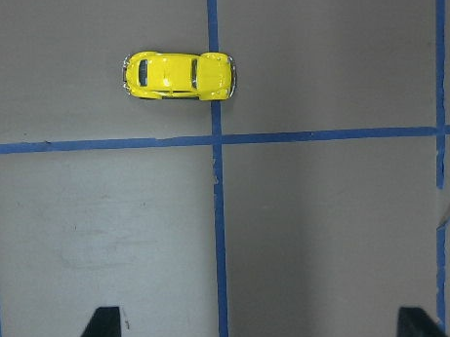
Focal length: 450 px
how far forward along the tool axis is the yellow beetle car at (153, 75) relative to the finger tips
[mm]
292 millimeters
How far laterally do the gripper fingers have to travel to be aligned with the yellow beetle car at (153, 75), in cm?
7.8 centimeters left
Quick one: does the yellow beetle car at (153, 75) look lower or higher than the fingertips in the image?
higher
